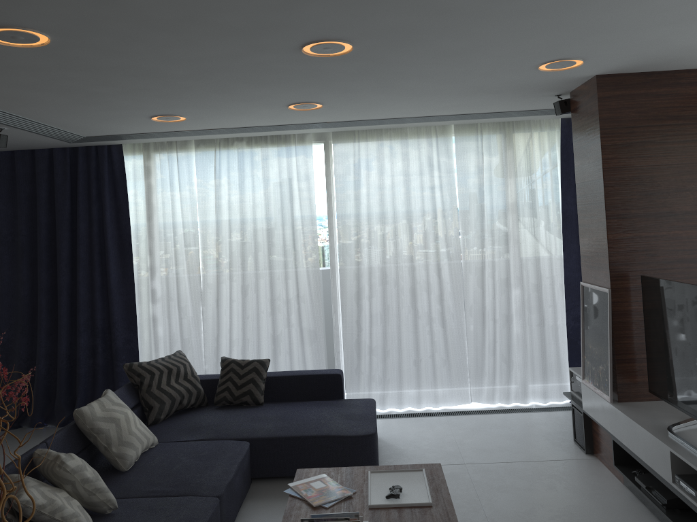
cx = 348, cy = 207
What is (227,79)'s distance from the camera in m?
3.42

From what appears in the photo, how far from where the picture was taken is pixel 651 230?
3740 mm

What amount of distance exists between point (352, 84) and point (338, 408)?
242 centimetres

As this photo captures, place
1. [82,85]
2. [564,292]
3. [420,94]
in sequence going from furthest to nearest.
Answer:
[564,292] > [420,94] > [82,85]

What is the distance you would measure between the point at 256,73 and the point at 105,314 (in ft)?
10.9

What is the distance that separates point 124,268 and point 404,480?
11.4ft

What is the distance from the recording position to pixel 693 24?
2852mm

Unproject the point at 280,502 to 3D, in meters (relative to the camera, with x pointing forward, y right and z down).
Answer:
(3.71, -0.42, 1.82)

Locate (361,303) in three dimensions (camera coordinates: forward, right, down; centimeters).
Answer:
(543, 11, 87)

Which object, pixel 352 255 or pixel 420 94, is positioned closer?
pixel 420 94

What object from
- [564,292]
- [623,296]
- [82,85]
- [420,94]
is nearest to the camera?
[82,85]

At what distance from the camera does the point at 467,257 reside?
5437mm

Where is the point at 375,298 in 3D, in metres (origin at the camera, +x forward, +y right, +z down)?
(5.50, 0.25, 0.84)

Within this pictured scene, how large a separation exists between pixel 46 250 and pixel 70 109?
2108 mm

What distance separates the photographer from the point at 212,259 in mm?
5609

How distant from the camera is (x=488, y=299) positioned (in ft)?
17.9

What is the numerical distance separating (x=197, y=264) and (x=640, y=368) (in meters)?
3.74

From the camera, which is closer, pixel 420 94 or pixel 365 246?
pixel 420 94

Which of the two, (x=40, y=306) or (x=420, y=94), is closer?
(x=420, y=94)

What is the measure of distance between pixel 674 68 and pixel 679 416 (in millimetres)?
2082

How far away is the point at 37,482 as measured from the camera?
277 cm

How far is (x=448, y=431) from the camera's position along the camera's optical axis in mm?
4801

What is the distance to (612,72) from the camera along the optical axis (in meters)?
3.74
